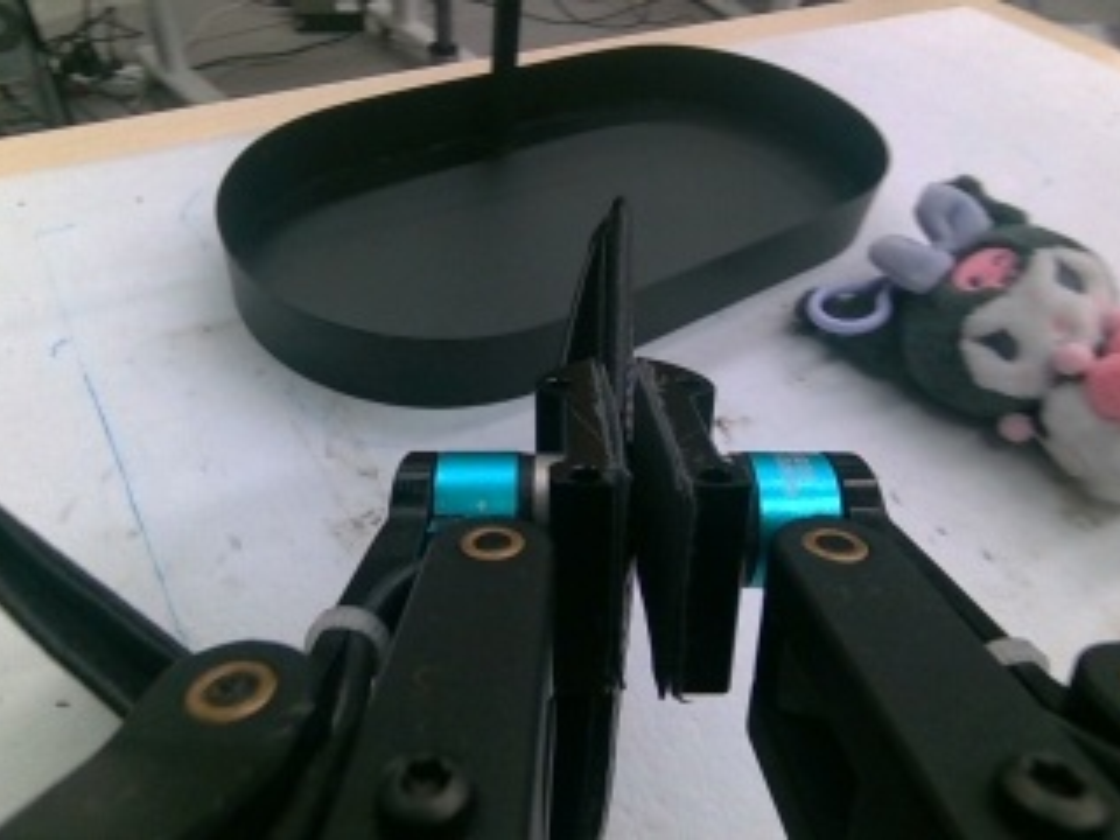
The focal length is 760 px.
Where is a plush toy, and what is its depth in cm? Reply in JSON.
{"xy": [988, 323], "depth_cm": 24.1}
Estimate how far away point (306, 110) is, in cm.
37.8
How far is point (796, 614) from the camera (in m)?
0.07
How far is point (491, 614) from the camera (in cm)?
6.5
